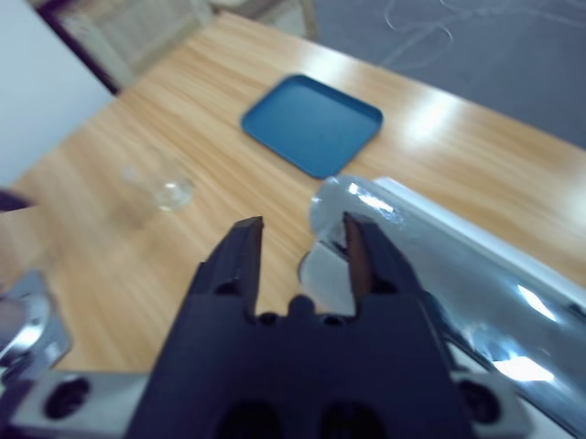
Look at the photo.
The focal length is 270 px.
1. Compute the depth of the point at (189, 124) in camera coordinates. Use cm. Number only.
55.8
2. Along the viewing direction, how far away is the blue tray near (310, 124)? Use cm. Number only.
48.9
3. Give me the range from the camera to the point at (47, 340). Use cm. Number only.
40.6
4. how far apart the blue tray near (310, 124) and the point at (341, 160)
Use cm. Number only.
10.2
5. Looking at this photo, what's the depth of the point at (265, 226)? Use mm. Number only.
426
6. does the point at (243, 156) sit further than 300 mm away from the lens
Yep
